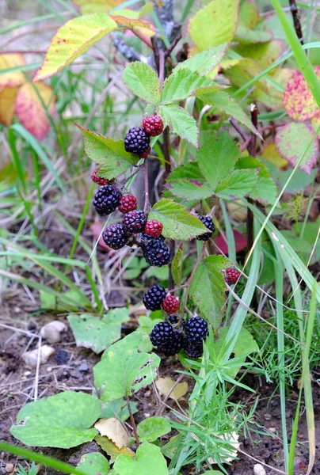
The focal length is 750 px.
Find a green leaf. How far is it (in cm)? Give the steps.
Pixel: (58, 420)
Edge pixels: (10, 431), (100, 410)
Span in the image = √((100 − 10)² + (431 − 410)²) = 92 px
Actual span ≈ 5.6 cm
Distance from the camera = focal length × actual span ÷ span in the image = 750 × 5.6 ÷ 92 = 45.7 cm
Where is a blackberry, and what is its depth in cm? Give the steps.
Pixel: (107, 199)
Edge pixels: (99, 214), (113, 187)
Span in the image = √((113 − 99)² + (214 − 187)²) = 30 px
Actual span ≈ 1.8 cm
Distance from the camera = focal length × actual span ÷ span in the image = 750 × 1.8 ÷ 30 = 45.0 cm
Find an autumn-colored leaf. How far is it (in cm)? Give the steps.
Pixel: (35, 108)
Edge pixels: (32, 84), (38, 139)
Span in the image = √((38 − 32)² + (139 − 84)²) = 55 px
Actual span ≈ 4.8 cm
Distance from the camera = focal length × actual span ÷ span in the image = 750 × 4.8 ÷ 55 = 65.5 cm
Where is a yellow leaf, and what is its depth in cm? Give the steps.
Pixel: (74, 42)
Edge pixels: (33, 79), (106, 15)
Span in the image = √((106 − 33)² + (79 − 15)²) = 97 px
Actual span ≈ 6.3 cm
Distance from the camera = focal length × actual span ÷ span in the image = 750 × 6.3 ÷ 97 = 48.7 cm
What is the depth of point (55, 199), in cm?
71.0
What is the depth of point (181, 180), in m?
0.487
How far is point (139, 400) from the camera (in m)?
0.489
